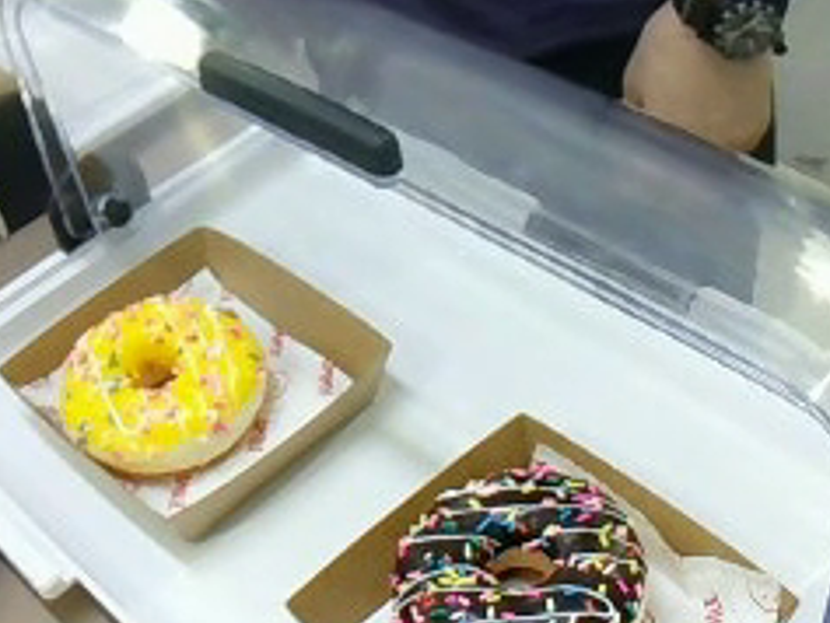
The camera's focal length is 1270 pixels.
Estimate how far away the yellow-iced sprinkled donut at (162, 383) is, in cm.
58.8
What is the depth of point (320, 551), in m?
0.513
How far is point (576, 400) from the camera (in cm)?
54.9
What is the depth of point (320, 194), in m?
0.682
